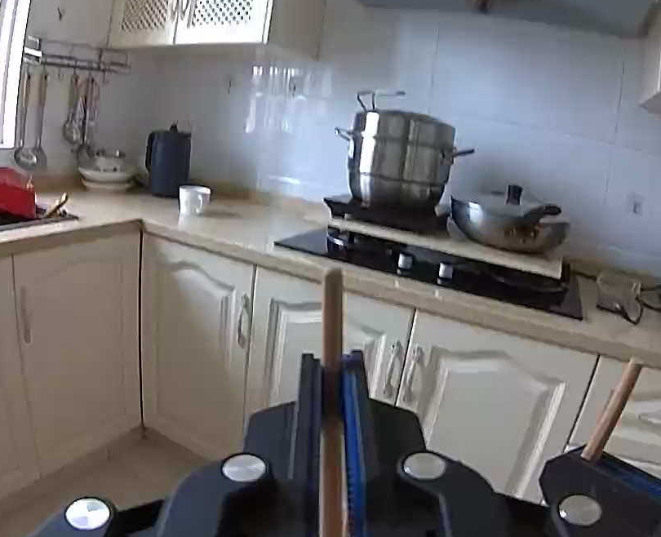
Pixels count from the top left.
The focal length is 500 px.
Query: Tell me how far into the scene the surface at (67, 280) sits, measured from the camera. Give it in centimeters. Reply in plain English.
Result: The surface at (67, 280) appears at a camera distance of 114.8 cm.
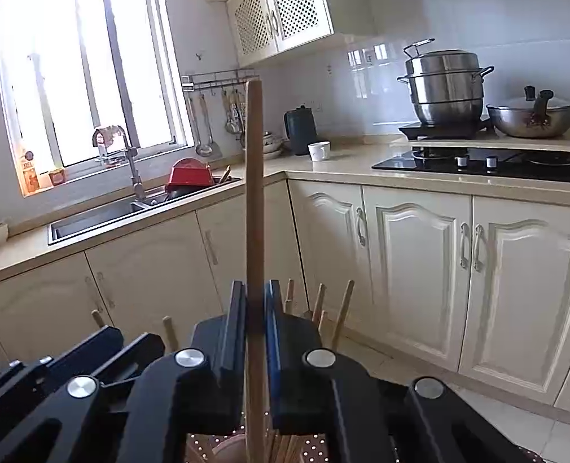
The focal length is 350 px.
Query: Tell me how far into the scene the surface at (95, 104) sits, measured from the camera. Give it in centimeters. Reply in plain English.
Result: The surface at (95, 104) appears at a camera distance of 146.2 cm.
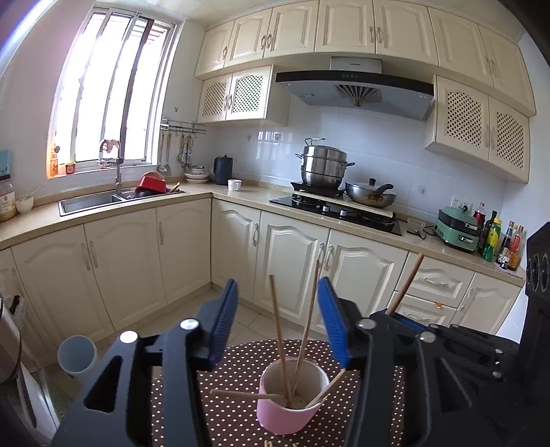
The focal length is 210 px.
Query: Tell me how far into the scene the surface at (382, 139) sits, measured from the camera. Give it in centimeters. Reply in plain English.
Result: The surface at (382, 139) appears at a camera distance of 125.2 cm.
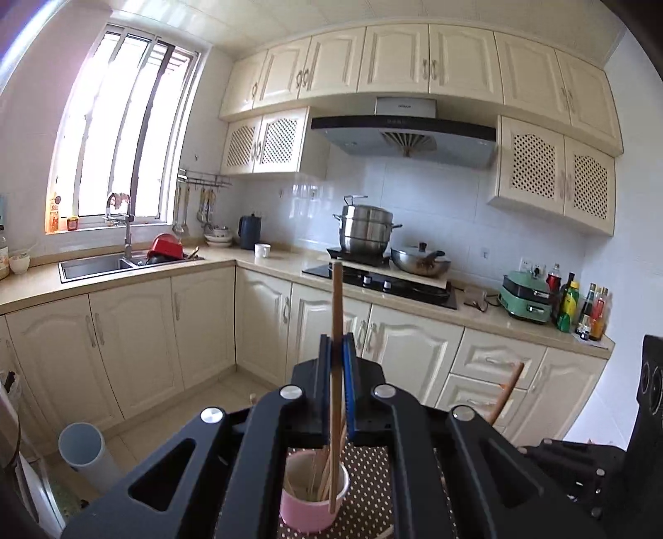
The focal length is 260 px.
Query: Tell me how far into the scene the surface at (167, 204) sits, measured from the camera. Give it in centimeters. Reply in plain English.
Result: The surface at (167, 204) appears at a camera distance of 143.0 cm.
